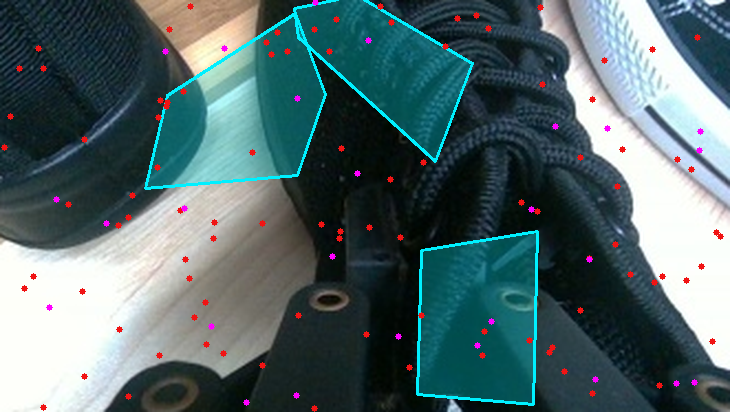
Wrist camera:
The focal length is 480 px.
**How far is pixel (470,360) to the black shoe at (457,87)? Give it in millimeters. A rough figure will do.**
53 mm

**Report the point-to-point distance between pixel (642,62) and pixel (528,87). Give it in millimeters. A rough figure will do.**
111 mm

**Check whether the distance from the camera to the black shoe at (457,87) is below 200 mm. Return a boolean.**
true

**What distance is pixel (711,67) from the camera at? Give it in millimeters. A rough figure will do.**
175 mm

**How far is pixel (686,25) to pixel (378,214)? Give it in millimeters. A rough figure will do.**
156 mm

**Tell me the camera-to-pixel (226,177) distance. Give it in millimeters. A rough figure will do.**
180 mm

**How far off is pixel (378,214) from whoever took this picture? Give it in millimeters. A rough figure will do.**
95 mm

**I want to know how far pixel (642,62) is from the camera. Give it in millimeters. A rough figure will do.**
184 mm

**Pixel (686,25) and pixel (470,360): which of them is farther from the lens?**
pixel (686,25)

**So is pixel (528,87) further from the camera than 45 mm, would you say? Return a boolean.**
true

